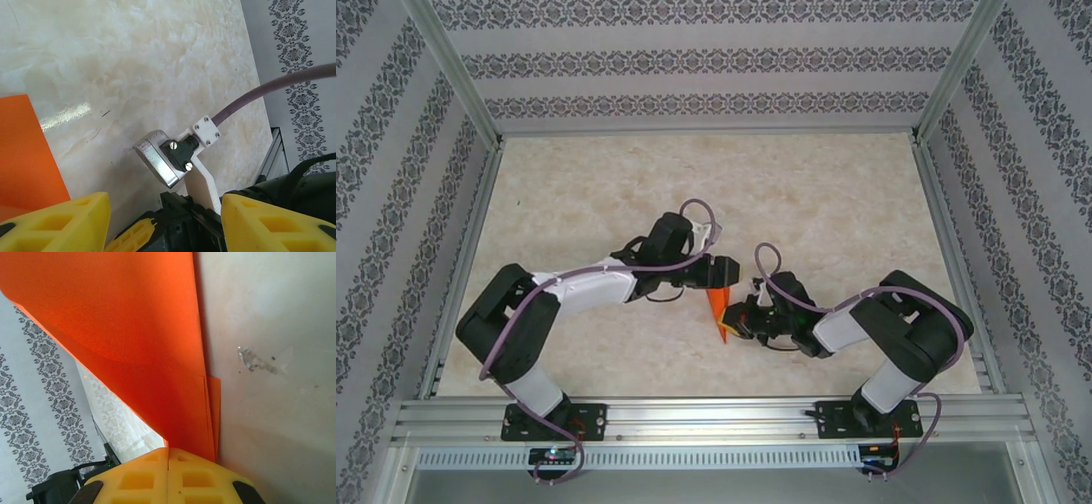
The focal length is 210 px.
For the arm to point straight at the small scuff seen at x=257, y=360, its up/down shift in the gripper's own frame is 5.3 cm up.
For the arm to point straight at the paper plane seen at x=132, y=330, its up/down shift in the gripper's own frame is 5.4 cm up.
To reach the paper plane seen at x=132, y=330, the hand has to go left.
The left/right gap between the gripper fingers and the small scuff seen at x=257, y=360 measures 2.3 cm right.
